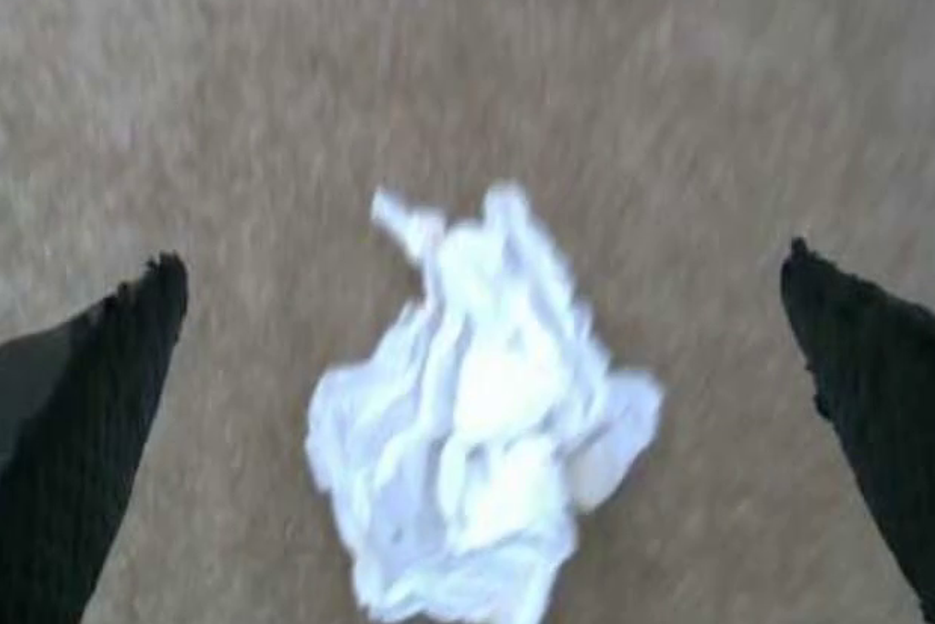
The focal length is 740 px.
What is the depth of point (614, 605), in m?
0.23
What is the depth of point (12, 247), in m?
0.27
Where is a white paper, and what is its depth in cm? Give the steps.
Position in the image: (487, 426)
Edge pixels: (331, 369), (631, 462)
Size in pixels = sqrt((631 - 331)^2 + (462 - 369)^2) = 314 px
Physical size: about 9.7 cm
Depth = focal length * physical size / size in pixels = 740 * 9.7 / 314 = 22.9 cm
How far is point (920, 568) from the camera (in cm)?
9.2
